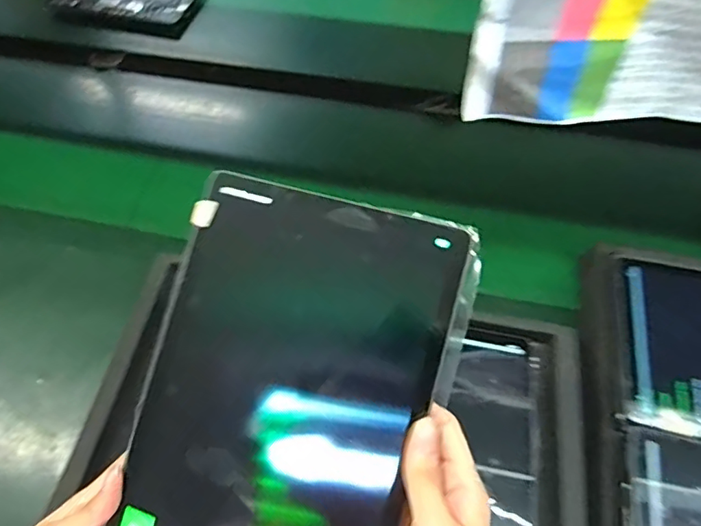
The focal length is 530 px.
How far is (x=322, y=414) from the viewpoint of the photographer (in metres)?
0.314

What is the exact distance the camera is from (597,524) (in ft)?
1.529

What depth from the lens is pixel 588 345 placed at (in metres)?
0.596

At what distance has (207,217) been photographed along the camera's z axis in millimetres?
332

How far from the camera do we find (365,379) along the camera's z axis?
31.5 cm

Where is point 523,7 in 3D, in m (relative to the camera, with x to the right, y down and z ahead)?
(0.105, -0.160, 0.338)

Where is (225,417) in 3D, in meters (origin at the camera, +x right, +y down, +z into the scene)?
(-0.077, 0.091, 0.313)

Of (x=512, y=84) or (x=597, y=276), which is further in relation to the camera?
(x=597, y=276)

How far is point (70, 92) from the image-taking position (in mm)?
791

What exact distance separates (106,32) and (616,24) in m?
0.831

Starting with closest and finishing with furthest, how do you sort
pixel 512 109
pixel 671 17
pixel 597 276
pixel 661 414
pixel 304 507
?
1. pixel 304 507
2. pixel 671 17
3. pixel 512 109
4. pixel 661 414
5. pixel 597 276

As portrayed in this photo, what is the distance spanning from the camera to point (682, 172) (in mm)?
846

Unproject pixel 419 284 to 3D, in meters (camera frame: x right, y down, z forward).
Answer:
(0.038, 0.011, 0.318)

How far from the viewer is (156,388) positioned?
12.62 inches

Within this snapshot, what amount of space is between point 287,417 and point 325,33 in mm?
773

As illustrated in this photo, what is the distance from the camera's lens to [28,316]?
536 millimetres

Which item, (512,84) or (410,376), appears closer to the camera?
(410,376)

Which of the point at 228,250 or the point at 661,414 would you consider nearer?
the point at 228,250

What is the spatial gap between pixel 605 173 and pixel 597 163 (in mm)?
23

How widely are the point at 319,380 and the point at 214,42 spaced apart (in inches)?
30.03

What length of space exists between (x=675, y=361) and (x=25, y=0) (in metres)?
1.110

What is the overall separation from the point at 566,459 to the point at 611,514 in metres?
0.051

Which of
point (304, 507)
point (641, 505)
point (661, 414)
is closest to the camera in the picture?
point (304, 507)
